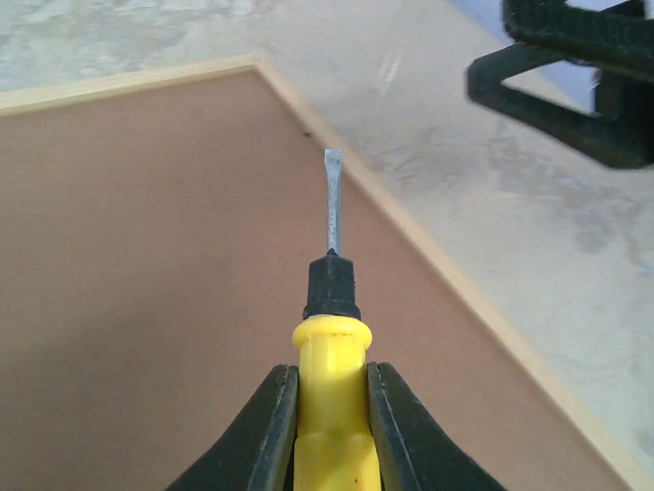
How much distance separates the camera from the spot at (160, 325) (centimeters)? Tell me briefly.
21.3 centimeters.
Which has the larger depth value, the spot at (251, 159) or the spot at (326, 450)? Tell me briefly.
The spot at (251, 159) is more distant.
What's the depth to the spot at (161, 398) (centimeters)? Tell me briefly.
It's roughly 19.4 centimeters from the lens.
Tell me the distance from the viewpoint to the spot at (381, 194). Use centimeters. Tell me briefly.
Looks like 29.9 centimeters.
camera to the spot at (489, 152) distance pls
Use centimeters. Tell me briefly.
Somewhere near 38.8 centimeters.
